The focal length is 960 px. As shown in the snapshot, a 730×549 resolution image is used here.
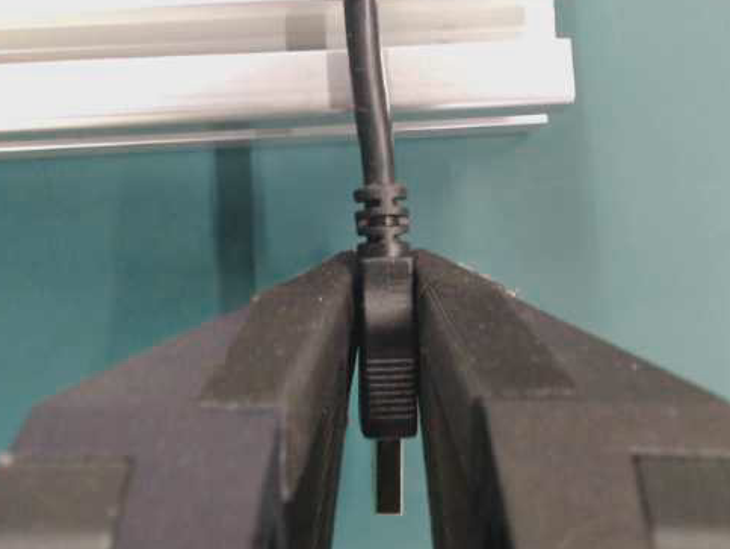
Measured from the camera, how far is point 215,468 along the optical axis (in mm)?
73

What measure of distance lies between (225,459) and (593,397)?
32 millimetres

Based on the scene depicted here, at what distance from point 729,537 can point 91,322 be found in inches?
5.29

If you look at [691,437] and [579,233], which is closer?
[691,437]

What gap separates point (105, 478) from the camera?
2.82 inches

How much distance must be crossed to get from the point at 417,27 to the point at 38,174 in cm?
7.5

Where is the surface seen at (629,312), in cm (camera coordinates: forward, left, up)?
(18.5, -5.1, -0.7)

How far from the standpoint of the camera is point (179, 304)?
7.04 inches

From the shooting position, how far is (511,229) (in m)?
0.18

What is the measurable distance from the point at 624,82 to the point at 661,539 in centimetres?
13.6

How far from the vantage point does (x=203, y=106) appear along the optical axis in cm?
15.6

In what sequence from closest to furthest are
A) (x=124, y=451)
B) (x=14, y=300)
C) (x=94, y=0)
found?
(x=124, y=451)
(x=94, y=0)
(x=14, y=300)

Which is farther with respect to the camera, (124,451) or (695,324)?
(695,324)

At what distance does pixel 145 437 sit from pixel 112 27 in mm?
102

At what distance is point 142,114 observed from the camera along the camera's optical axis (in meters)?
0.15

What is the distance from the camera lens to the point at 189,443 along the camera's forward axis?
7.6 centimetres

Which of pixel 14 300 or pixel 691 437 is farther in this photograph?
pixel 14 300

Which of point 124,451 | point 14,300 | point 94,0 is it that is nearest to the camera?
point 124,451

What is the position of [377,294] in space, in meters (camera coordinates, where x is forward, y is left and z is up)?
(0.146, -0.002, -0.003)

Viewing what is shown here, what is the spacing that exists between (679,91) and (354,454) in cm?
9.5

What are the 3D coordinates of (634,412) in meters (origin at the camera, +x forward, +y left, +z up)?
(0.080, -0.022, -0.011)

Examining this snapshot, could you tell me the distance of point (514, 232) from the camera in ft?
0.60

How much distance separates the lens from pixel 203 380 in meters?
0.09
